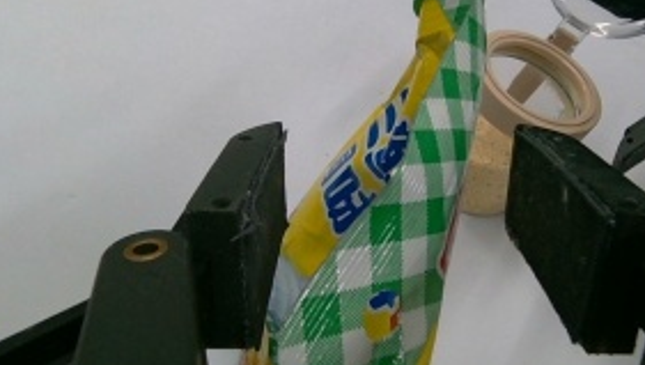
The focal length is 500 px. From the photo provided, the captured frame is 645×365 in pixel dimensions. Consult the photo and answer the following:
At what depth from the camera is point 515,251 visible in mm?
318

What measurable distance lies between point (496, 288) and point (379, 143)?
18.6 centimetres

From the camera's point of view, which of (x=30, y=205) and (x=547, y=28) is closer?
(x=30, y=205)

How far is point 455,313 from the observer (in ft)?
0.93

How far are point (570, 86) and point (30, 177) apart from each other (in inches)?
12.15

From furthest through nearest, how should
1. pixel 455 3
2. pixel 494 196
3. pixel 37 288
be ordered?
pixel 494 196, pixel 37 288, pixel 455 3

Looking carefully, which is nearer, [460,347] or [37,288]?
[37,288]

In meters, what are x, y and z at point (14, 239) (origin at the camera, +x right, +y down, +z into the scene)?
(-0.150, 0.028, 0.252)

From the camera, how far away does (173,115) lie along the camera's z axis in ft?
1.03

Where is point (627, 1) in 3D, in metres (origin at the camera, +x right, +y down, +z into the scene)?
(0.176, -0.104, 0.272)

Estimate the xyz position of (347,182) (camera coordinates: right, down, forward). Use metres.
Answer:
(0.008, 0.000, 0.163)

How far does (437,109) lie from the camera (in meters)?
0.10

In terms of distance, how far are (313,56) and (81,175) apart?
181 millimetres

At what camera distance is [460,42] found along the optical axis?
0.11 metres

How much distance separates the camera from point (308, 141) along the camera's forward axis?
0.33 meters

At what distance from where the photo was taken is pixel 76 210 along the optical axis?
0.27 meters

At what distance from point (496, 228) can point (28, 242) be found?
26.8 centimetres

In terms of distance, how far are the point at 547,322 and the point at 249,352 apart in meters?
0.19

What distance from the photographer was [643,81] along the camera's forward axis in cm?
46.0

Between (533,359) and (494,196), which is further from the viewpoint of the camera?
(494,196)

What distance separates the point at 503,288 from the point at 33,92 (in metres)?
0.30

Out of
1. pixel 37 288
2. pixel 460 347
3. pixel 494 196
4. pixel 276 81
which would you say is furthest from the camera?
pixel 276 81

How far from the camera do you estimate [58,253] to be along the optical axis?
253 millimetres
